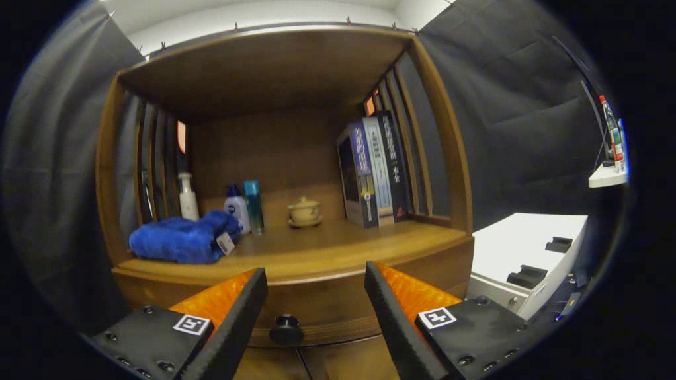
Is the point at (399, 328) less than 3 centimeters away from where the picture was taken?
[A] Yes
[B] No
-> B
The drawer at (307, 305) — depth?
[A] 9.1 centimeters
[B] 23.1 centimeters
[C] 14.5 centimeters
-> B
The wooden cabinet at (288, 134) vs the blue towel at (185, 237): how much deeper into the scene is the first?
[A] 72.0 centimeters
[B] 35.4 centimeters
[C] 50.4 centimeters
[D] 24.8 centimeters
-> B
Please report the distance between the lens and the bench at (333, 242).
[A] 37.7 centimeters
[B] 11.9 centimeters
[C] 25.7 centimeters
[D] 17.5 centimeters
-> A
In this picture, how far from the camera is the small cup at (305, 210)?
[A] 88.8 centimeters
[B] 53.9 centimeters
[C] 146.3 centimeters
[D] 32.7 centimeters
-> B
How much farther from the camera is the point at (243, 114) than the point at (380, 196)?
[A] 11.9 centimeters
[B] 6.9 centimeters
[C] 20.4 centimeters
-> A
Is the point at (265, 152) nearer the camera than the point at (313, 92), or is it the reverse?
[A] the point at (265, 152)
[B] the point at (313, 92)
-> B
What's the depth of the point at (180, 200) in this frame?
[A] 113.8 centimeters
[B] 71.8 centimeters
[C] 180.3 centimeters
[D] 45.3 centimeters
-> D
